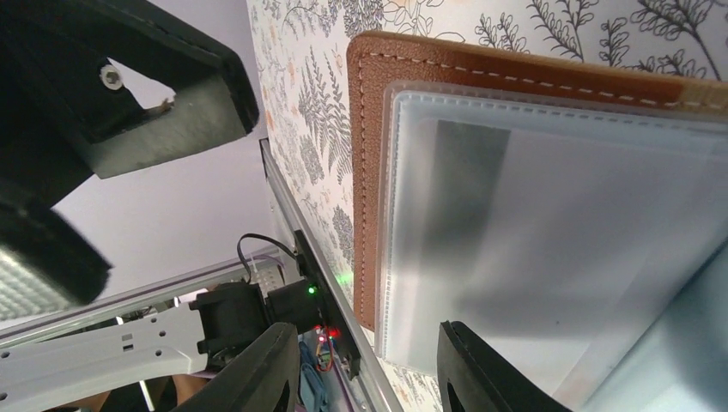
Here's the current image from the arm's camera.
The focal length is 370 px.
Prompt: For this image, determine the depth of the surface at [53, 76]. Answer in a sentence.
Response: The surface at [53, 76] appears at a camera distance of 8.9 centimetres.

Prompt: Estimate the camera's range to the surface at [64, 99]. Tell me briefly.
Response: The depth of the surface at [64, 99] is 9.2 centimetres.

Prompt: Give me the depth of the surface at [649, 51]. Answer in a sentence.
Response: The range from the camera to the surface at [649, 51] is 7.6 centimetres.

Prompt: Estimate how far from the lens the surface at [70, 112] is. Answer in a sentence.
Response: The camera sees the surface at [70, 112] at a depth of 9.5 centimetres.

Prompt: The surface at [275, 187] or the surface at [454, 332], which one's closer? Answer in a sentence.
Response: Looking at the surface at [454, 332] and the surface at [275, 187], the camera sits closer to the surface at [454, 332].

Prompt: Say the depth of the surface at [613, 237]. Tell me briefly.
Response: The surface at [613, 237] sits 7.2 centimetres from the camera.

